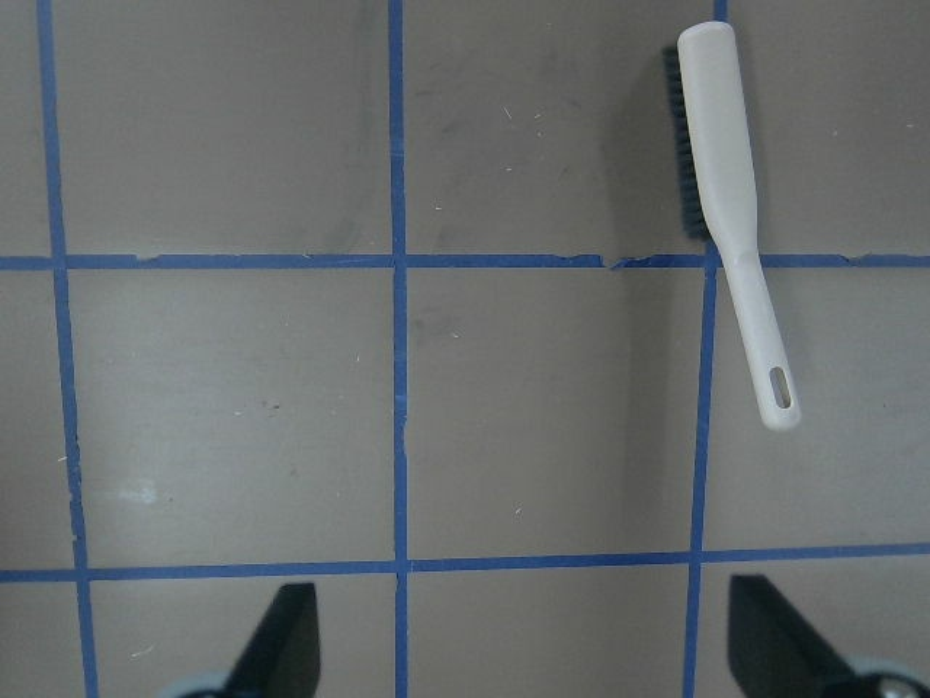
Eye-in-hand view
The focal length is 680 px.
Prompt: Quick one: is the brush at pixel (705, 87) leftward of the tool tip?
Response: No

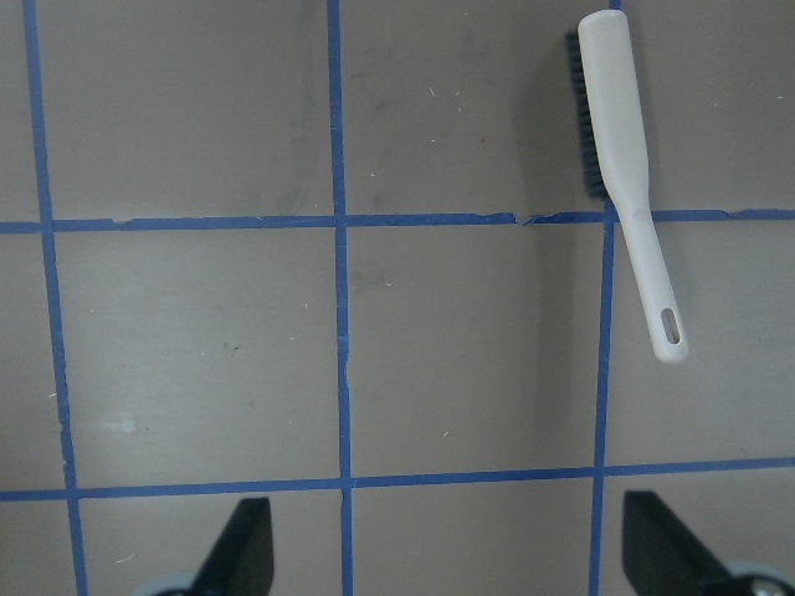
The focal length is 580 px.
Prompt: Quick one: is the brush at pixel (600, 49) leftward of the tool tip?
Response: No

